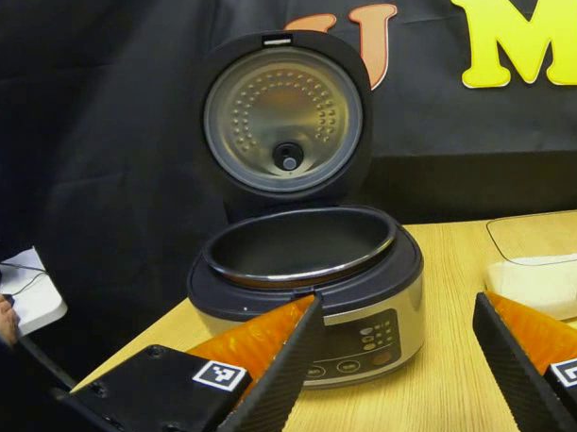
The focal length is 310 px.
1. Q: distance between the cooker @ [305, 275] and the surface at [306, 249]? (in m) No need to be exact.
Estimated: 0.14 m.
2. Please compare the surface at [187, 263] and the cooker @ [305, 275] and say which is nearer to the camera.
Going with the cooker @ [305, 275].
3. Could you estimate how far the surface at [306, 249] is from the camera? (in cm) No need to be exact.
34 cm.
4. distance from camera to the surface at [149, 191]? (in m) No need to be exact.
That's 0.77 m.
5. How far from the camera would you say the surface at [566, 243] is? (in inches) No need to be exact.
Roughly 13 in from the viewpoint.
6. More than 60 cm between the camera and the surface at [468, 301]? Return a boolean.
false
